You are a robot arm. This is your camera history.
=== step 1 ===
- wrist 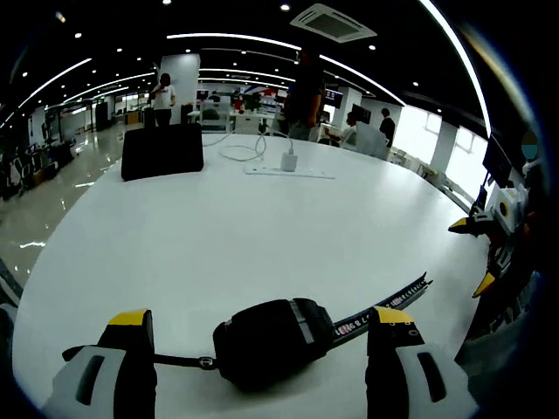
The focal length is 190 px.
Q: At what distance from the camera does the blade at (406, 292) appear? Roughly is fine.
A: 8 inches.
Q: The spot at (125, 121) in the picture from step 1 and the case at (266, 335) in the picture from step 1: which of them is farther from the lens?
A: The spot at (125, 121) in the picture from step 1.
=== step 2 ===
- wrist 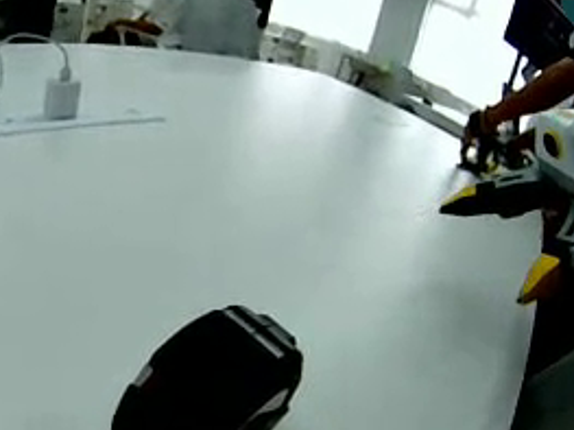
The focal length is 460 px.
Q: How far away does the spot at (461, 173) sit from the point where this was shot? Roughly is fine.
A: 45 inches.
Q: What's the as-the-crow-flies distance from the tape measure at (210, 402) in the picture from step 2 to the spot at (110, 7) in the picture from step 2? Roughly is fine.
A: 150 inches.
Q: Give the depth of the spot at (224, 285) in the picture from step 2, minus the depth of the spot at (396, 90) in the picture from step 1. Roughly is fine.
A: -126 inches.
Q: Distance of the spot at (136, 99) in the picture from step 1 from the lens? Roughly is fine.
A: 145 inches.
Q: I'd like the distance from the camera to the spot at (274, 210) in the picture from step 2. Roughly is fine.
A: 20 inches.
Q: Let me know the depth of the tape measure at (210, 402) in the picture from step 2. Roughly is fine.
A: 6 inches.
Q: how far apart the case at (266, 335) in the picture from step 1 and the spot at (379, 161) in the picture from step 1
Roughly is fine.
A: 58 inches.
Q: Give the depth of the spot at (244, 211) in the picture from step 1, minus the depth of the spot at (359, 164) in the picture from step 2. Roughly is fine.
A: -19 inches.
